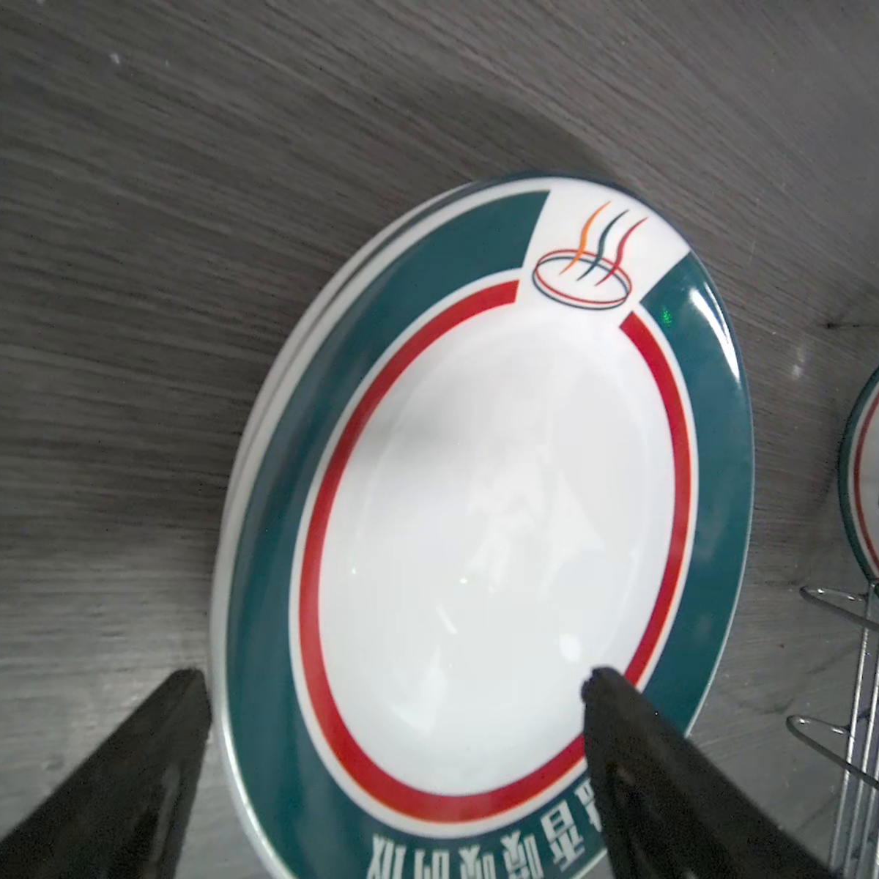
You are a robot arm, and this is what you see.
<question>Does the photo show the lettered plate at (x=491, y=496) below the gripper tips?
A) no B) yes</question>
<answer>A) no</answer>
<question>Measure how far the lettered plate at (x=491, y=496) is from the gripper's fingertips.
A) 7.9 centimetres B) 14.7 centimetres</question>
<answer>A) 7.9 centimetres</answer>
